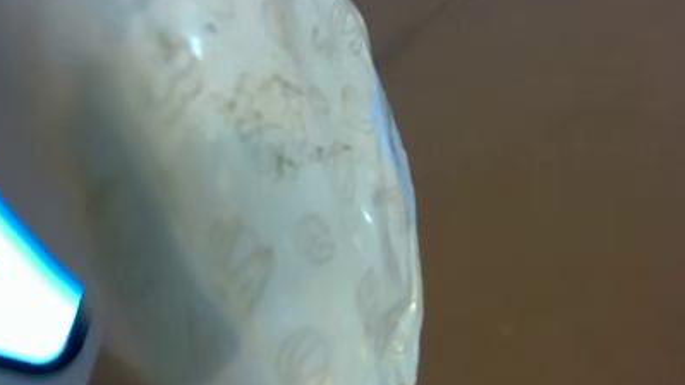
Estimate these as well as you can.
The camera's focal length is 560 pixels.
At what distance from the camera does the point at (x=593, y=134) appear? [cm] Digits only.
26.5

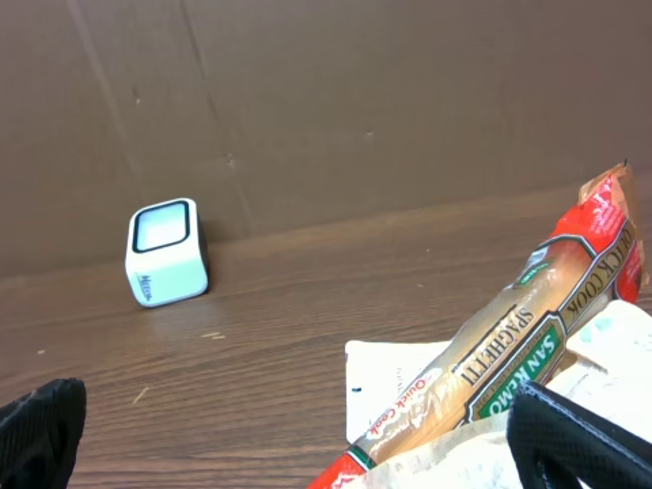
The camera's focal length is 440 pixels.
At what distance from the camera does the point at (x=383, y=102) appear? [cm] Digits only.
56.0

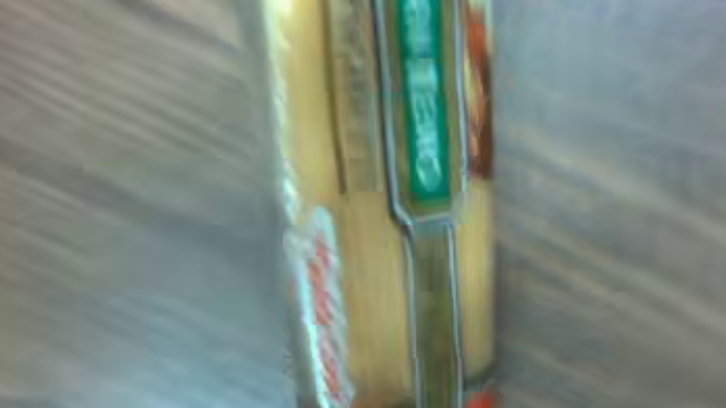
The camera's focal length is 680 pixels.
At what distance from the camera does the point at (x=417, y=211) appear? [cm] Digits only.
17.7

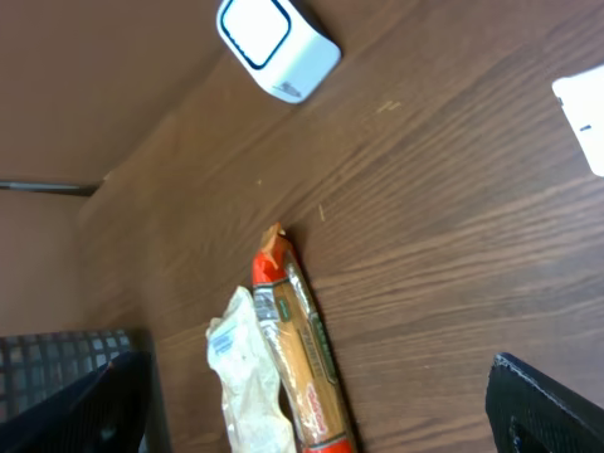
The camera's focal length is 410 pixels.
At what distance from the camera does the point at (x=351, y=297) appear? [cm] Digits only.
45.0

